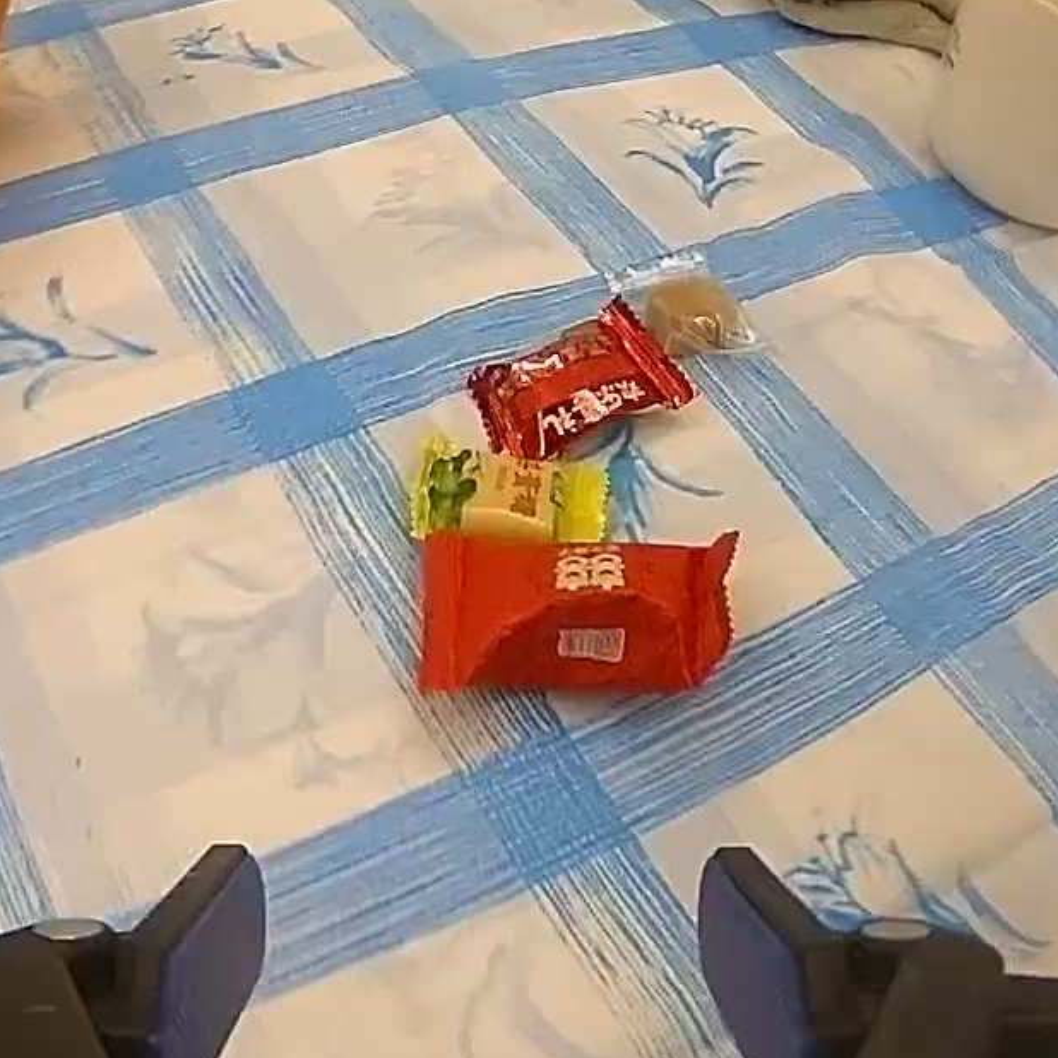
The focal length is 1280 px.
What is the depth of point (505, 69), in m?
0.43
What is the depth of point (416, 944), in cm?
23.6
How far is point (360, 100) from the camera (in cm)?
40.7
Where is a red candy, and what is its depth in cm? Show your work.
Pixel: (511, 617)
Opposite edges: (423, 613), (728, 612)
Apparent size = sqrt((728 - 423)^2 + (613 - 612)^2) = 305 px
Actual size ≈ 6.3 cm
Distance = focal length * actual size / apparent size = 1280 * 6.3 / 305 = 26.4 cm
